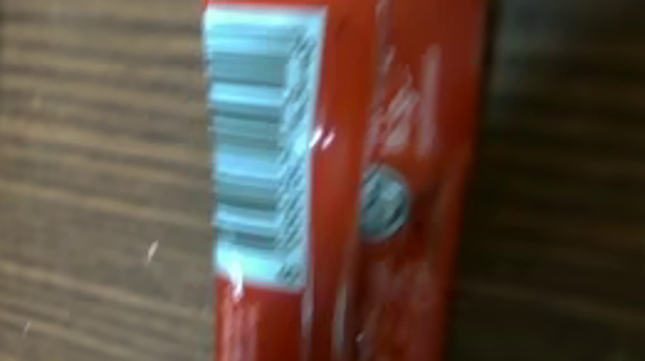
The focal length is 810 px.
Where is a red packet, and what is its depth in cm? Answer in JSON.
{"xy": [344, 8], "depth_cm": 8.7}
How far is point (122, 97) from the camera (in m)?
0.114
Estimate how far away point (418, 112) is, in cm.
8.8
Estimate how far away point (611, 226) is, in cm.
8.8
